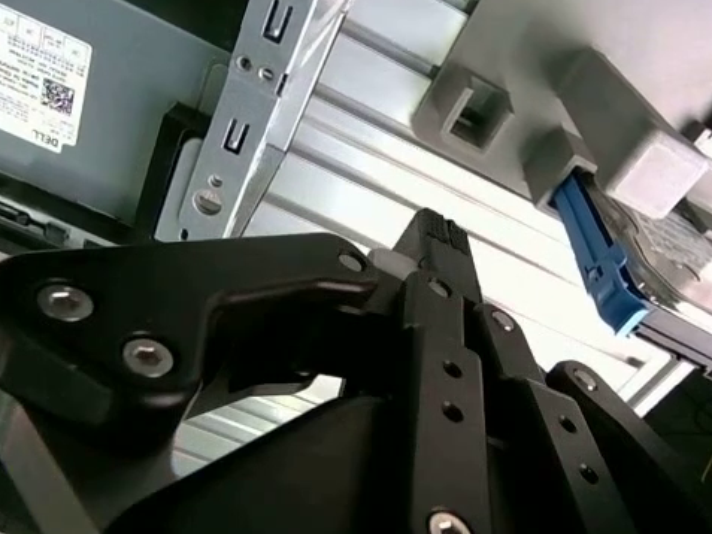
distance from camera to pixel (657, 231)?
Options: 134.0 centimetres | 28.6 centimetres | 13.2 centimetres | 61.9 centimetres
Answer: 28.6 centimetres
In this picture, how far from the camera is pixel (297, 266)?
Options: 10.5 centimetres | 5.6 centimetres
Answer: 10.5 centimetres
Measured from the camera, is pixel (287, 173) farther than pixel (500, 12)?
Options: Yes | No
Answer: Yes
what depth is pixel (24, 412) at
Options: 7.2 centimetres | 3.6 centimetres | 14.3 centimetres
Answer: 7.2 centimetres
